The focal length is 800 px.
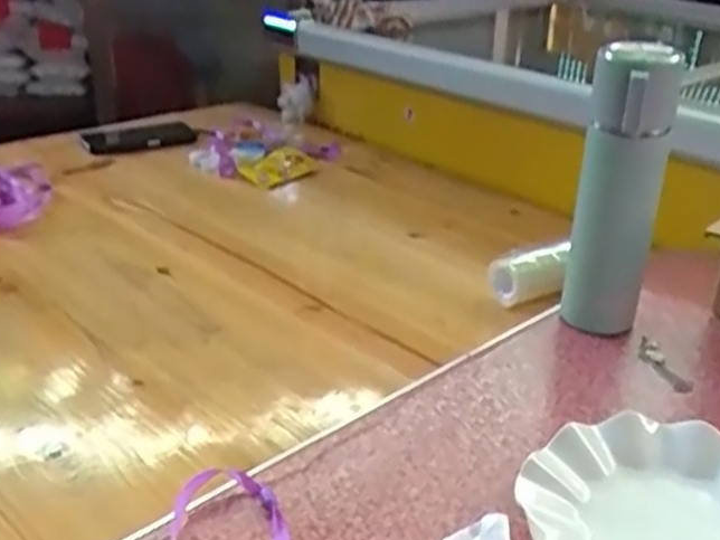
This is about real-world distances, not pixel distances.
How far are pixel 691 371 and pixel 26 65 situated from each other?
1.64 metres

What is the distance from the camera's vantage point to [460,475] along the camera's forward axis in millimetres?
534

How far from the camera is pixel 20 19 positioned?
5.236 ft

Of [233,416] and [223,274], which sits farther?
[223,274]

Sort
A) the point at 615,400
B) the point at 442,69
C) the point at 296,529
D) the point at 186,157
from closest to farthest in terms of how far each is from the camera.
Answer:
the point at 296,529
the point at 615,400
the point at 186,157
the point at 442,69

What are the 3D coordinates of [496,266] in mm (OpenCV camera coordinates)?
(134, -3, 783)

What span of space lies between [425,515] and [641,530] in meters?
0.13

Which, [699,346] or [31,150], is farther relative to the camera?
[31,150]

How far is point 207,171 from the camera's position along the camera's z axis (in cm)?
104.1

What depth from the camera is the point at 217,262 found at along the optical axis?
0.83 meters

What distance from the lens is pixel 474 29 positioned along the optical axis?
1940mm

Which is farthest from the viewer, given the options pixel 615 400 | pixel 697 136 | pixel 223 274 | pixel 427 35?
pixel 427 35

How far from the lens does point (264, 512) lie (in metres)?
0.50

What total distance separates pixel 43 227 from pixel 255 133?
326mm

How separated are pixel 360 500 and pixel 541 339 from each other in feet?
0.83

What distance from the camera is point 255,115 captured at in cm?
123.1

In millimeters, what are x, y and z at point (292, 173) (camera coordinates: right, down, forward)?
(-86, -123, 1040)

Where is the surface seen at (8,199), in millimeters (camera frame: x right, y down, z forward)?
(-400, -80, 936)

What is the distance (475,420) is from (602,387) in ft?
0.37

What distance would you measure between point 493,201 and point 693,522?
0.58 metres

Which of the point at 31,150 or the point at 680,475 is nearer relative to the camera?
the point at 680,475

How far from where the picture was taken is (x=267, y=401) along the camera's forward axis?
2.332ft

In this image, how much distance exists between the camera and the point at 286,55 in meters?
1.21
